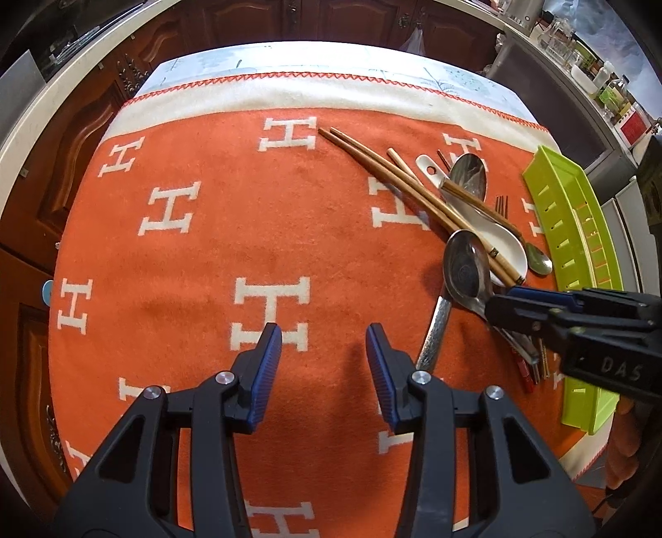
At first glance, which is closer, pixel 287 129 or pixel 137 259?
pixel 137 259

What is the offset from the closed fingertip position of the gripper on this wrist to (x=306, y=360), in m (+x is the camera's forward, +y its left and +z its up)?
(0.009, 0.010, -0.023)

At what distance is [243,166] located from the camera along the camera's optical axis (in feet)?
0.596

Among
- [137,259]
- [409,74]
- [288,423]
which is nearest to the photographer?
[288,423]

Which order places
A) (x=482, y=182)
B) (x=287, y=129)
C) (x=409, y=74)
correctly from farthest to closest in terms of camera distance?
1. (x=409, y=74)
2. (x=287, y=129)
3. (x=482, y=182)

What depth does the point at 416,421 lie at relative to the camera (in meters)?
0.061

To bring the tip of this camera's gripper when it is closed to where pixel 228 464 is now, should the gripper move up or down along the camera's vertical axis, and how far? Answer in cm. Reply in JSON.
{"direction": "down", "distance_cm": 1.7}

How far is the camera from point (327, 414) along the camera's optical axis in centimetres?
13.0

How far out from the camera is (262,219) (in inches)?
6.60

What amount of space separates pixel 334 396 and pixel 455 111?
313 millimetres

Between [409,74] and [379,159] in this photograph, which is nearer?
[379,159]

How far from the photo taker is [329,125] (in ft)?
0.667

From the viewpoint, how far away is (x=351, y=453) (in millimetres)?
121

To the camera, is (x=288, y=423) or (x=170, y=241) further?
(x=170, y=241)

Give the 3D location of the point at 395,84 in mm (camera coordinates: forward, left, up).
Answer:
(240, -84, 207)

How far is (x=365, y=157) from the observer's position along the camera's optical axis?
7.36 inches

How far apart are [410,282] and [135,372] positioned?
19.6cm

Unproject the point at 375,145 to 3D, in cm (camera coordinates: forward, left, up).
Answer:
(20.0, -4.3, 9.8)

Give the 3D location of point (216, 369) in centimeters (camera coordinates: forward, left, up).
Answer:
(13.2, 6.4, -6.5)

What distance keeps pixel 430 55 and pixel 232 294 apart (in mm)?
1002

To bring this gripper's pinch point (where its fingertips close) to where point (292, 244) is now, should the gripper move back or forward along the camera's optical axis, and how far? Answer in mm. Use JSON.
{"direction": "forward", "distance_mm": 33}

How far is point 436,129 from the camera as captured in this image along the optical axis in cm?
21.8

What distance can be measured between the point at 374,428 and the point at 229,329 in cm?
10.7

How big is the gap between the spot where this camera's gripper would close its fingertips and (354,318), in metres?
0.027

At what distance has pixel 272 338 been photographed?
0.110 m

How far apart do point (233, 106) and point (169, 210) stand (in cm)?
12.4

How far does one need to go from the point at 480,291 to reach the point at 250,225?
165 millimetres
